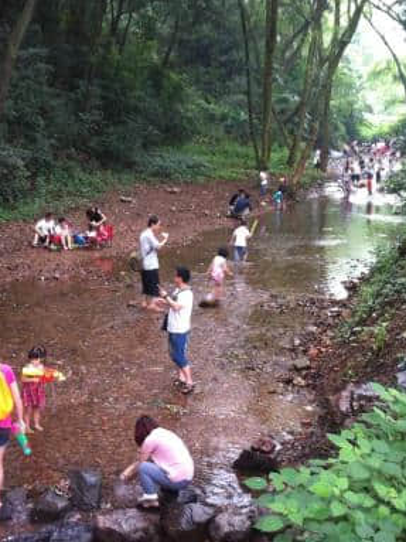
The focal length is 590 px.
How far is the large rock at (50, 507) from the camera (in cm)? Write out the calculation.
Opposite edges: (31, 506), (71, 506)
Real size ~ 33.9 cm
Size in pixels = 71 - 31 = 40 px
Distance from the camera = focal length * real size / size in pixels = 590 * 33.9 / 40 = 500.0 cm
